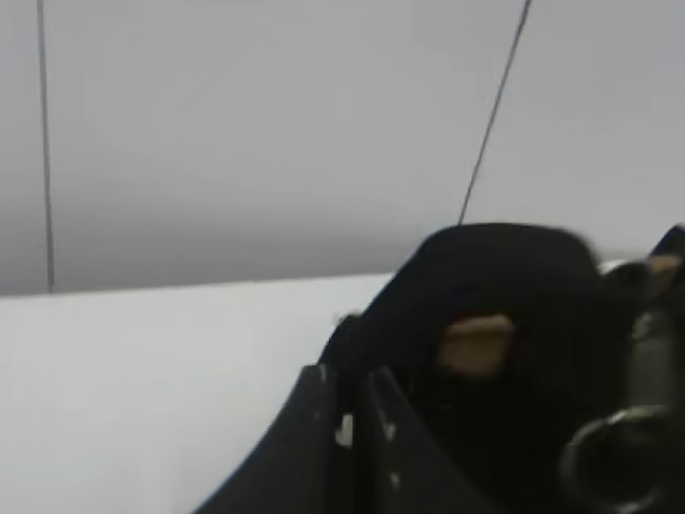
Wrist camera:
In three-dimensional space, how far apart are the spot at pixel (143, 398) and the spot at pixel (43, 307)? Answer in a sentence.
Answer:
The spot at pixel (143, 398) and the spot at pixel (43, 307) sit about 0.110 meters from each other.
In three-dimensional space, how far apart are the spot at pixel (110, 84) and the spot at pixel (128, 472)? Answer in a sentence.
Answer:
The spot at pixel (110, 84) and the spot at pixel (128, 472) sit about 0.279 meters from each other.
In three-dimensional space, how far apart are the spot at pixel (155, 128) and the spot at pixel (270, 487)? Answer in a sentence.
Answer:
The spot at pixel (155, 128) and the spot at pixel (270, 487) sit about 0.447 meters from each other.
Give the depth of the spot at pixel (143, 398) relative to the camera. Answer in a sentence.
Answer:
The spot at pixel (143, 398) lies at roughly 0.366 meters from the camera.
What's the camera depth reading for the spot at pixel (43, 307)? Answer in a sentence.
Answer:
From the viewpoint of this photo, the spot at pixel (43, 307) is 0.416 meters away.
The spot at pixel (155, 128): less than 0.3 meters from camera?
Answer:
Nope.
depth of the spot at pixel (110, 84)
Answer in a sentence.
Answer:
The range from the camera to the spot at pixel (110, 84) is 0.453 meters.
